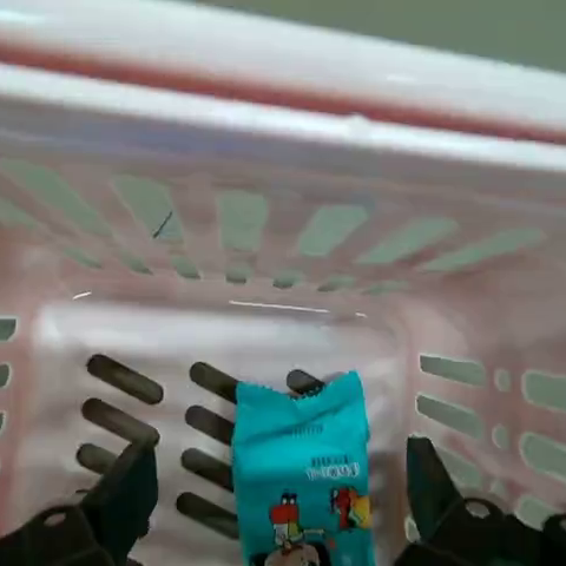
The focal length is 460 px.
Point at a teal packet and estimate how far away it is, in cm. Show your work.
Location: (301, 469)
Opposite edges: (232, 474), (368, 467)
Apparent span = √((368 − 232)² + (474 − 467)²) = 136 px
Physical span ≈ 5.0 cm
Distance from the camera = focal length × physical span / apparent span = 460 × 5.0 / 136 = 16.9 cm
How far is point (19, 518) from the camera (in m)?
0.177
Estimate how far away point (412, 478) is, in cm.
13.2
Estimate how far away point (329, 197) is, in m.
0.071
